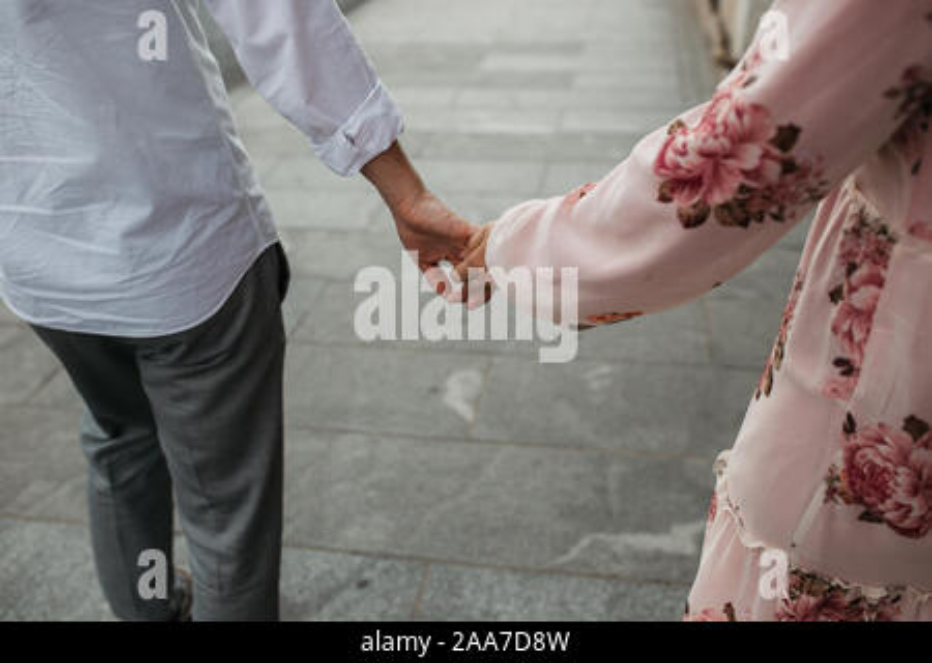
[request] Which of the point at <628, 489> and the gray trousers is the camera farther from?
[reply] The point at <628, 489>
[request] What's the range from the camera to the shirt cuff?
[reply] 6.6 feet
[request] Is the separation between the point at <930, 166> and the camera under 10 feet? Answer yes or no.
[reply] Yes
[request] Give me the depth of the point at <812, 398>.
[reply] 5.7 feet
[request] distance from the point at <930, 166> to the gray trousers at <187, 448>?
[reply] 4.1 feet
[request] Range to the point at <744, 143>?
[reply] 5.3 feet
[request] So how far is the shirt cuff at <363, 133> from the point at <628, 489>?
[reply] 4.0 feet
